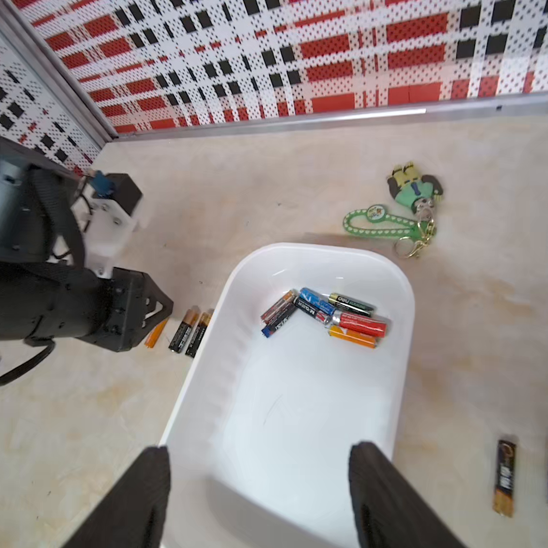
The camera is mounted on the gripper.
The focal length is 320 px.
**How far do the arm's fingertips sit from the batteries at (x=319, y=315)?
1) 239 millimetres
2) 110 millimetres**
1

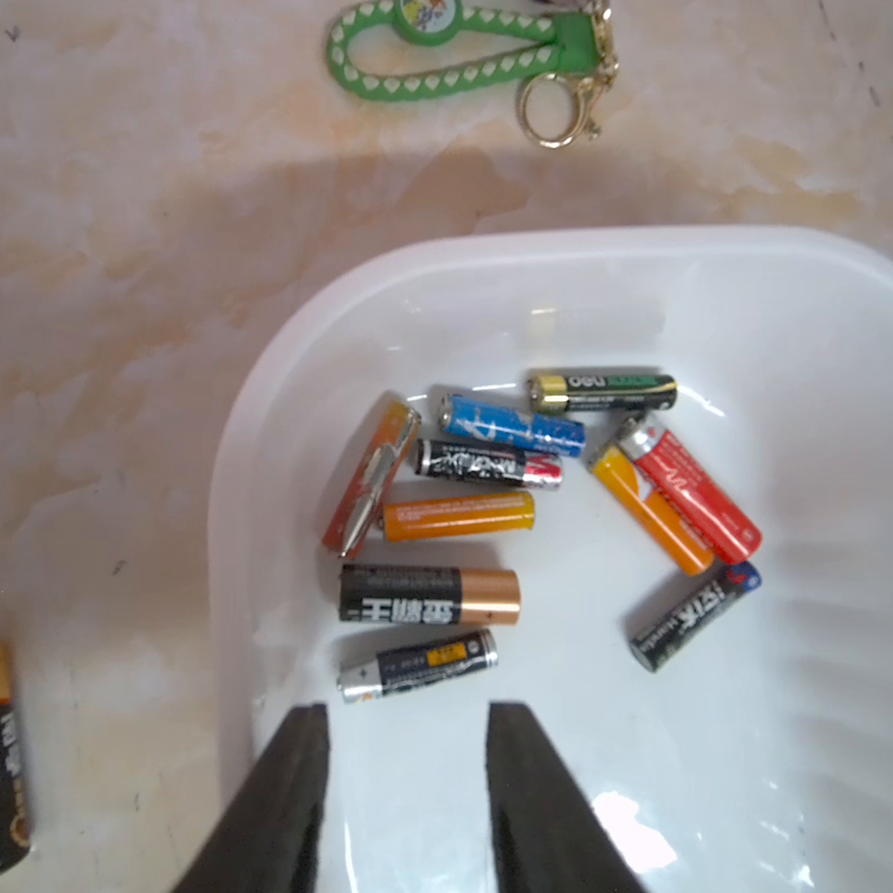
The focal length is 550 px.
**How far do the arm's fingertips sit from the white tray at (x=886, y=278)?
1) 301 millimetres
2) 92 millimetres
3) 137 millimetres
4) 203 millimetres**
3

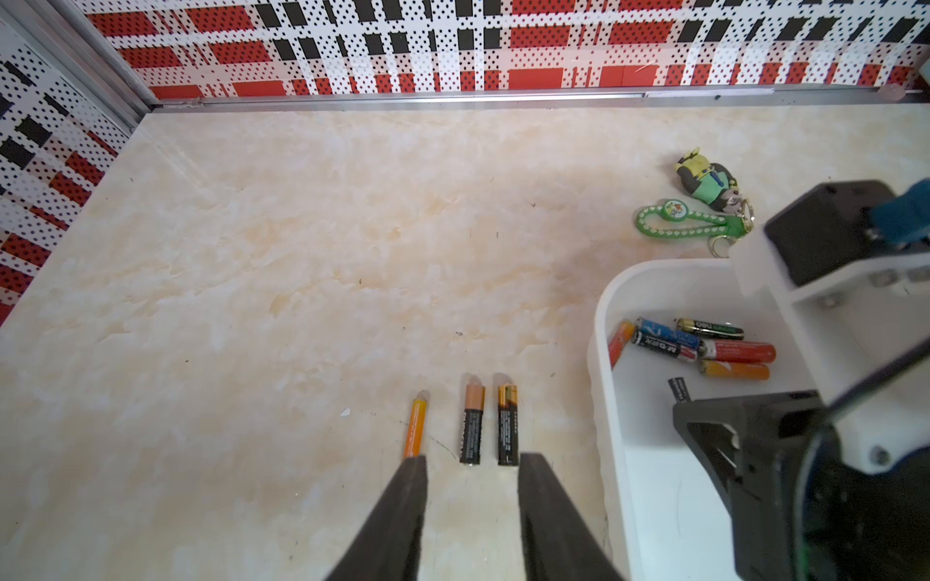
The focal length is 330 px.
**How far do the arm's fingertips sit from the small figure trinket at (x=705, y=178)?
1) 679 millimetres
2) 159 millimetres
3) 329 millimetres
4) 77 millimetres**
3

